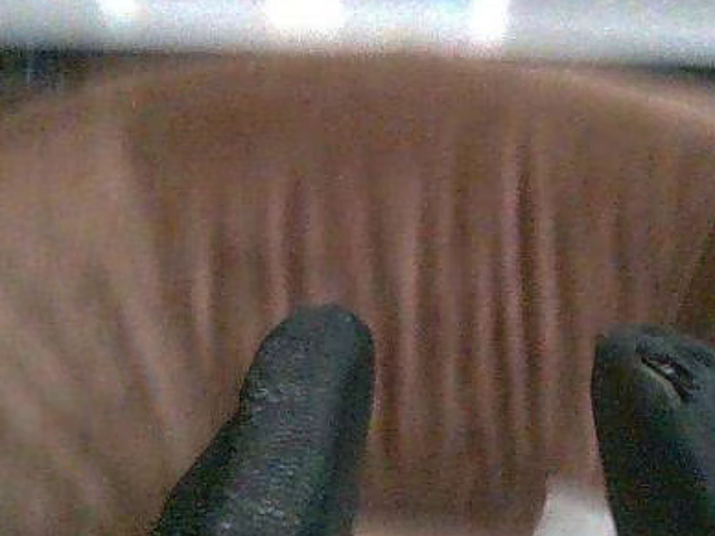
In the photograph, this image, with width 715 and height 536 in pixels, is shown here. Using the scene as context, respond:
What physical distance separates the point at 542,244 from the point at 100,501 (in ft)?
1.197

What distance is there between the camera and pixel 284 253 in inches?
22.26

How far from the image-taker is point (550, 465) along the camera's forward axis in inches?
22.35

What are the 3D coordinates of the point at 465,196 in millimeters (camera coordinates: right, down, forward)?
(82, -54, 568)

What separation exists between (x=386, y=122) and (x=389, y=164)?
0.112 ft

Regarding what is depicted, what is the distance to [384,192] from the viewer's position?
571 millimetres

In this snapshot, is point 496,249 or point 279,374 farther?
point 496,249

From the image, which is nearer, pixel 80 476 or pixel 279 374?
pixel 279 374

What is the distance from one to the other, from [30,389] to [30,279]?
0.072m

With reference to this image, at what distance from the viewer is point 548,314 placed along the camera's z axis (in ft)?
1.817

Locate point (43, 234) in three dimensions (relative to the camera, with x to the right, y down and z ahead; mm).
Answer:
(-208, -21, 519)

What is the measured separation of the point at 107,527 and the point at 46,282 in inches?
7.00

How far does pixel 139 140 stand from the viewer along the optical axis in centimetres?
56.3

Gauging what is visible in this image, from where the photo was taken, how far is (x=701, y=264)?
0.516 m

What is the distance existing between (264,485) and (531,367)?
0.518 meters

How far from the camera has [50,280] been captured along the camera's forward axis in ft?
1.690

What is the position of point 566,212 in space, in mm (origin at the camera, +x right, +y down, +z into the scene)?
(156, -41, 554)

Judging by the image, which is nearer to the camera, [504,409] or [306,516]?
[306,516]

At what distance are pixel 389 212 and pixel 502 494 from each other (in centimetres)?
23.8

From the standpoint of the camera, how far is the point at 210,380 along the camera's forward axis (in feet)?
1.847

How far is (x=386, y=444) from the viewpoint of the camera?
0.581 m
